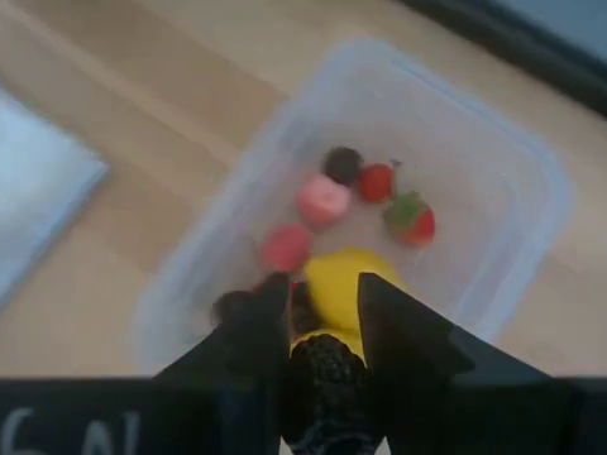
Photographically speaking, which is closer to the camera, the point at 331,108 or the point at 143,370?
the point at 143,370

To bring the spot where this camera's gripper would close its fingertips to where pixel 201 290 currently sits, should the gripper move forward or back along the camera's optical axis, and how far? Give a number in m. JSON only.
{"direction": "forward", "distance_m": 0.141}

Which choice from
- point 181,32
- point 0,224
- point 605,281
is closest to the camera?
point 0,224

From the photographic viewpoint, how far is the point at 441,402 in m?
0.063

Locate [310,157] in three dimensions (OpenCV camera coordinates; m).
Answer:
(0.004, -0.046, 0.267)

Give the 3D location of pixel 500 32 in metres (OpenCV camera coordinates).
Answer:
(0.132, -0.131, 0.274)

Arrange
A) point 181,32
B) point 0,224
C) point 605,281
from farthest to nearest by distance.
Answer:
1. point 181,32
2. point 605,281
3. point 0,224

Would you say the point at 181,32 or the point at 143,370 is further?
the point at 181,32

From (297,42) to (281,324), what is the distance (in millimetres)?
255

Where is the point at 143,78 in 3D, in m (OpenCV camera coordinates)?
(-0.110, -0.102, 0.276)

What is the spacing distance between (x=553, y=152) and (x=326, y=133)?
15.1cm

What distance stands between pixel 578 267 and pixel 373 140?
0.497 feet

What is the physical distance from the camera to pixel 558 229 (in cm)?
26.2

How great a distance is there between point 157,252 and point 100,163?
0.213ft

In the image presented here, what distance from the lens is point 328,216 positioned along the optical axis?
0.245 m

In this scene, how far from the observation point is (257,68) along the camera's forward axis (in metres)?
0.278

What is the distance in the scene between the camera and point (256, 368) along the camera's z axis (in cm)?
5.8

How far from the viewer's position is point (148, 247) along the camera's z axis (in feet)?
0.834

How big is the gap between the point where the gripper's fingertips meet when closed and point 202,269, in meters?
0.159

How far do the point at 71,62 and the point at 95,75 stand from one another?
0.020 metres

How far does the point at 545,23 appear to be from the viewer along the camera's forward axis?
280 millimetres

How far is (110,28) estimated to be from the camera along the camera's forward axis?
11.11 inches

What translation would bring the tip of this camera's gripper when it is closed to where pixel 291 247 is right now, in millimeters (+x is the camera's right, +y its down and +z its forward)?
(-15, -7, 128)

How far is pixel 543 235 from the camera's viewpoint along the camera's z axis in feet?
0.857

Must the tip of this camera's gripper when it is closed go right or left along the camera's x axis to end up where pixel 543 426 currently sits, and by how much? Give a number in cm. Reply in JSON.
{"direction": "right", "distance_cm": 1.7}

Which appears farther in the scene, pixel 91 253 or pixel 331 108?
pixel 331 108

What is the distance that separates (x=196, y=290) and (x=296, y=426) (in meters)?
0.184
